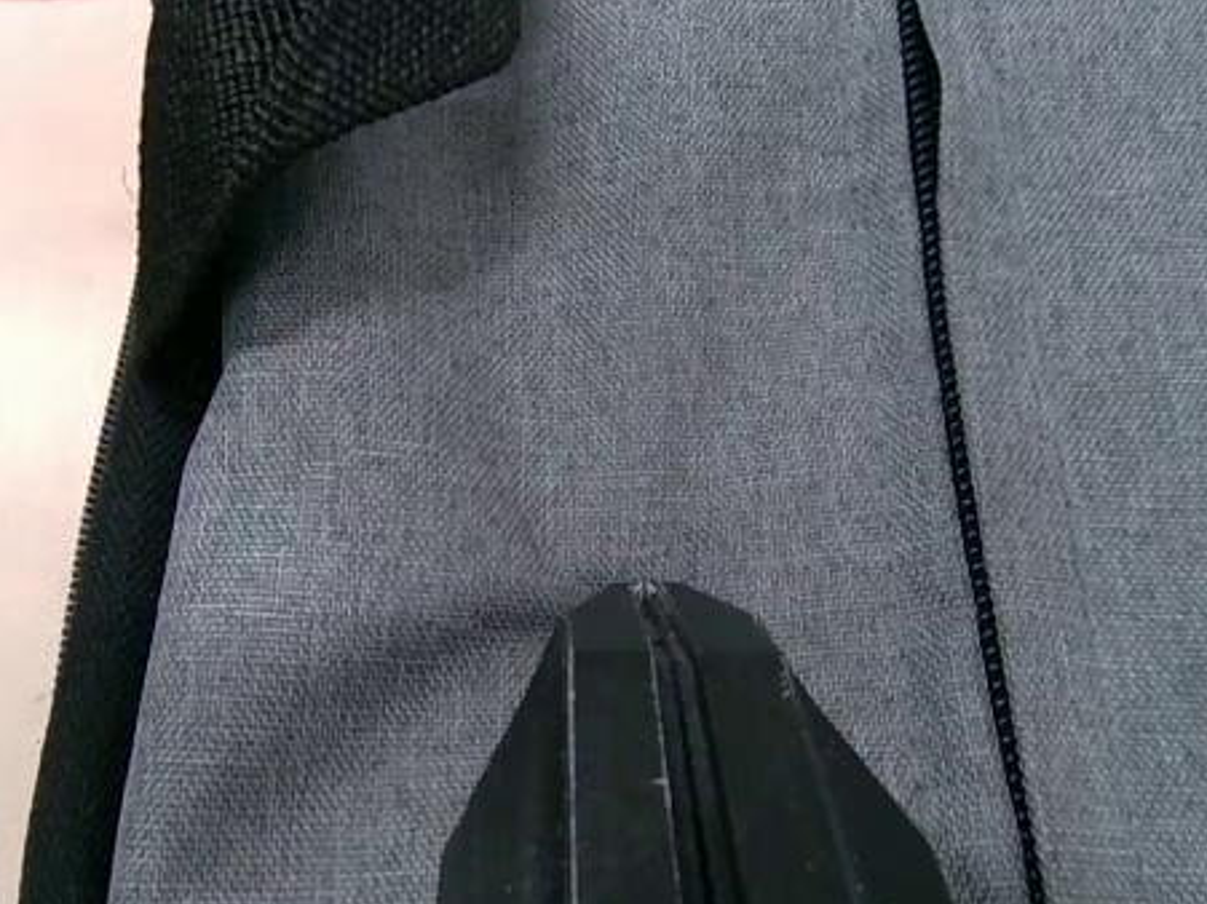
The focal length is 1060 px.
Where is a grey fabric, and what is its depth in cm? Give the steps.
Position in the image: (574, 330)
Edges: (177, 538), (953, 516)
Size in the image = √((953 − 177)² + (538 − 516)²) = 776 px
True size ≈ 7.3 cm
Distance = focal length × true size / size in the image = 1060 × 7.3 / 776 = 10.0 cm
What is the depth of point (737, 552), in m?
0.10
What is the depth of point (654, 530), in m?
0.10
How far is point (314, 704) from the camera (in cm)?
9.2
